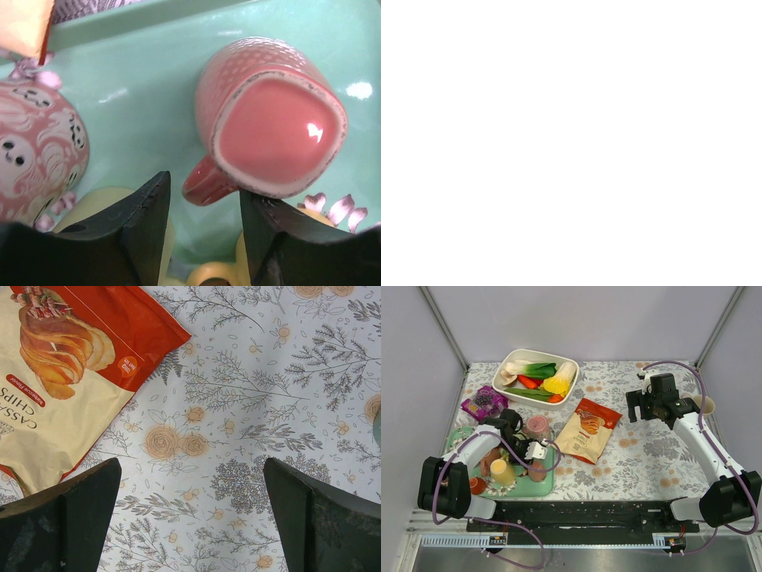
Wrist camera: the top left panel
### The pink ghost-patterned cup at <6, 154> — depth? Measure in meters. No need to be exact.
0.13 meters.

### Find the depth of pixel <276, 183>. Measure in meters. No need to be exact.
0.10 meters.

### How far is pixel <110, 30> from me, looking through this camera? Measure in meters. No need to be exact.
0.17 meters.

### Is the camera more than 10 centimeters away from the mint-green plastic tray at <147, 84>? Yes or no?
Yes.

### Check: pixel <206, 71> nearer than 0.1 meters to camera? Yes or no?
No.

